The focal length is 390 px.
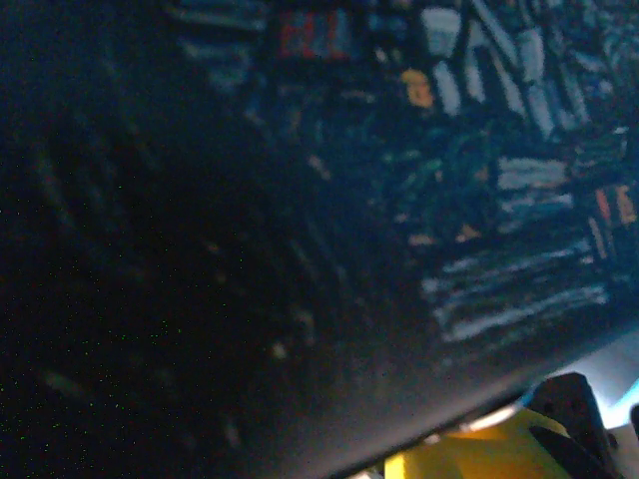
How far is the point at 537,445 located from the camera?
5.9 centimetres

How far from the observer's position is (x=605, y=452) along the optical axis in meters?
0.190
